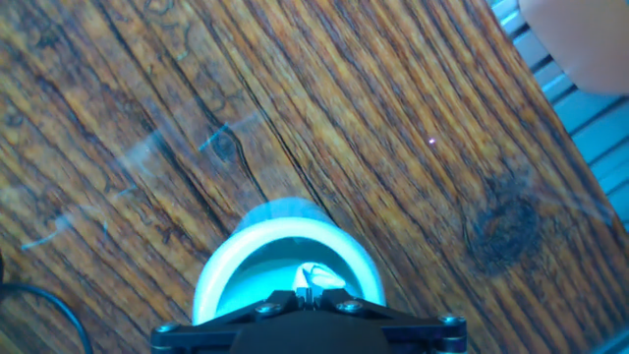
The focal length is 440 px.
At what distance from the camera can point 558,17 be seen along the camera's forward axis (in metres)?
0.42

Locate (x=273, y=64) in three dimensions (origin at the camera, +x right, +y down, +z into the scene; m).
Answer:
(-0.041, -0.102, 0.416)

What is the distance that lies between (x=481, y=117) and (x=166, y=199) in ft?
1.04

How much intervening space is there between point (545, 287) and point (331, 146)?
277mm

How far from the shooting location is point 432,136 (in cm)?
44.1

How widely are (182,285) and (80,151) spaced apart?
6.27 inches

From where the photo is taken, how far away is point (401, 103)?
433 mm

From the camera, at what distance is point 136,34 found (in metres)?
0.40

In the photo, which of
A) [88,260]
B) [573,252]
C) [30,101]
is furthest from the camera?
[573,252]

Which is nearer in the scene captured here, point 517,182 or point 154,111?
point 154,111

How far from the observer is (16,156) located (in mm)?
408

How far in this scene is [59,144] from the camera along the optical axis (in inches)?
16.15

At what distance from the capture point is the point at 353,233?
450 mm

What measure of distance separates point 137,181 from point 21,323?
0.18 m

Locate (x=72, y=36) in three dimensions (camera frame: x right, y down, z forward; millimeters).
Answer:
(-218, -121, 396)

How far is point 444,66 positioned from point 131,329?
1.323 feet

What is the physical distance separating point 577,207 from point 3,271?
0.57 m

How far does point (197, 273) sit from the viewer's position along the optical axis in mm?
441

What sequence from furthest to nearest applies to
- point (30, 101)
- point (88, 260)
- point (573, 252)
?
1. point (573, 252)
2. point (88, 260)
3. point (30, 101)

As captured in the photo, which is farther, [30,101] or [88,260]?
[88,260]

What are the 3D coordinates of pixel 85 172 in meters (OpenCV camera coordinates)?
(-0.217, -0.001, 0.416)

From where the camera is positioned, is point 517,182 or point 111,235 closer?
point 111,235

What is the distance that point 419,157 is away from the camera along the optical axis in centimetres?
44.3
